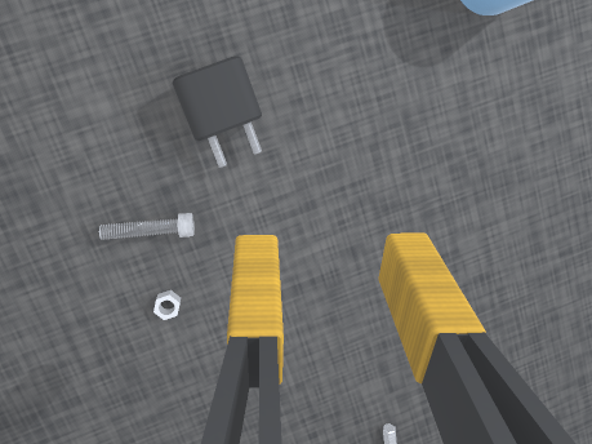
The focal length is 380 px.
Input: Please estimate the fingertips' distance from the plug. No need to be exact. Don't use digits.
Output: Eleven centimetres
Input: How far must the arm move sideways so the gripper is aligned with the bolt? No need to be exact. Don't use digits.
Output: Left: seven centimetres
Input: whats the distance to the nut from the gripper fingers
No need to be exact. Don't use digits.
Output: Fifteen centimetres
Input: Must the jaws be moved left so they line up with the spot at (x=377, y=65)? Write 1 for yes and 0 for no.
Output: 0
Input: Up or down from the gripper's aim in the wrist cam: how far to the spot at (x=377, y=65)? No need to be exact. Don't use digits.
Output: Up: one centimetre
